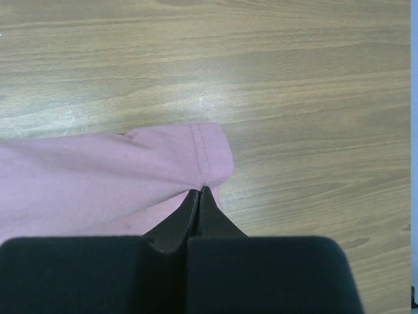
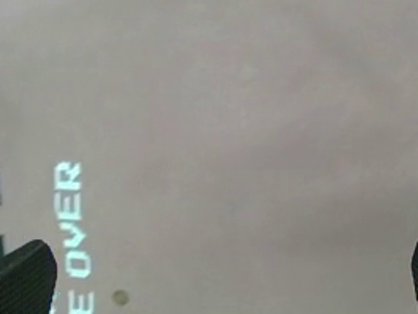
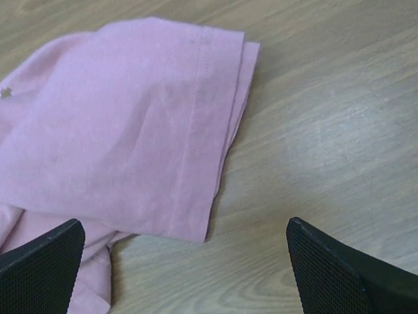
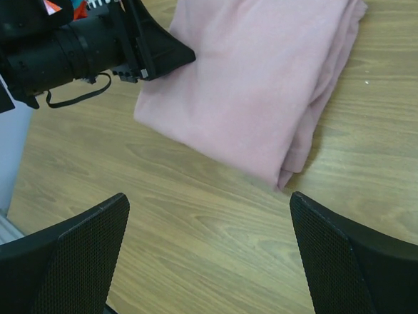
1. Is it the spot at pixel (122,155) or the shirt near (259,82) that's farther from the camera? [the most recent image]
the spot at pixel (122,155)
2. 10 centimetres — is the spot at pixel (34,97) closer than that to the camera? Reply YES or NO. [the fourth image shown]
NO
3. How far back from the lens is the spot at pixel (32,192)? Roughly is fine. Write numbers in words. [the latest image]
sixty-one centimetres
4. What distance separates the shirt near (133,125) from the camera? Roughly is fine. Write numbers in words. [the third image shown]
twenty-three centimetres
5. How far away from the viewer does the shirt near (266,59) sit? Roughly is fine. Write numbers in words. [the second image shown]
twenty-five centimetres
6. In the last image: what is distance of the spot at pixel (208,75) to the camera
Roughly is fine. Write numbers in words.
thirty-four centimetres
